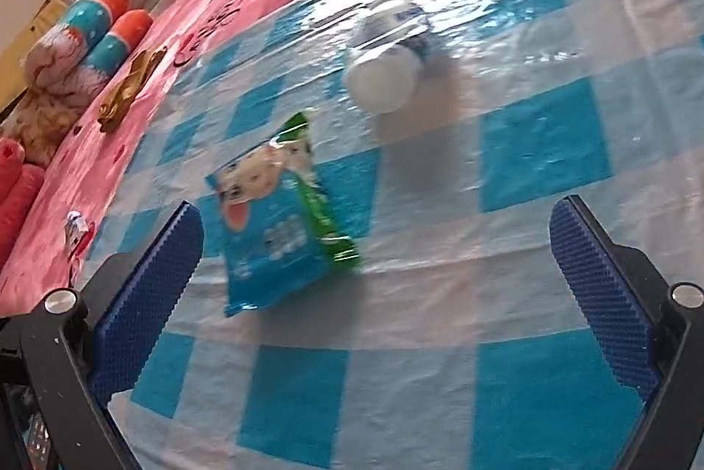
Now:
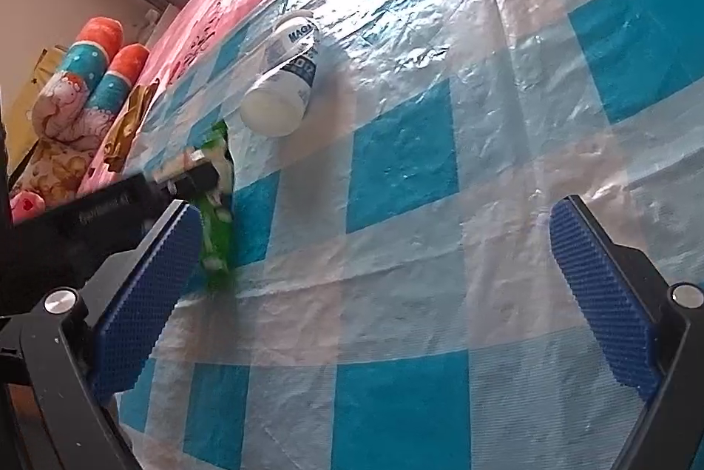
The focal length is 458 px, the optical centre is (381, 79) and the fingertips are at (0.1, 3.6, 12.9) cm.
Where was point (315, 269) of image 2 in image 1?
[442, 247]
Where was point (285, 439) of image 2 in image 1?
[404, 428]
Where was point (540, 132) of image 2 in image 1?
[686, 130]
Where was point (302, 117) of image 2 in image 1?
[410, 96]
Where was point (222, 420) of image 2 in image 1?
[303, 410]
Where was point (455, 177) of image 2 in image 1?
[607, 163]
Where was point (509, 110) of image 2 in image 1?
[654, 110]
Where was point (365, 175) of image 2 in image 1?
[500, 158]
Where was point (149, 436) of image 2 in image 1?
[182, 424]
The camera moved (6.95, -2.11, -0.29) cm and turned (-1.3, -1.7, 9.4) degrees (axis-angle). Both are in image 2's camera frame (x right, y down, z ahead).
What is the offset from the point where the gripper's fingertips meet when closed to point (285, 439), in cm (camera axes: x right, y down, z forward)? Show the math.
Match in image 1: (404, 428)
Lens distortion: too large to triangulate
Estimated depth ≈ 13.4 cm
Right of the camera ≈ -3.7 cm
Down from the camera ≈ 14.0 cm
From the fingertips = (right, down, depth) - fingertips = (-3.7, 14.0, 13.4) - (0.1, 3.6, 12.9) = (-3.8, 10.4, 0.5) cm
Between the fingers? no
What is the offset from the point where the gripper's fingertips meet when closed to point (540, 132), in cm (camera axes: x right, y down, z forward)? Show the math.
Match in image 1: (686, 130)
Lens distortion: too large to triangulate
Estimated depth ≈ 14.5 cm
Right of the camera ≈ 5.3 cm
Down from the camera ≈ 1.8 cm
From the fingertips = (right, down, depth) - fingertips = (5.3, 1.8, 14.5) - (0.1, 3.6, 12.9) = (5.2, -1.8, 1.6) cm
Between the fingers? no
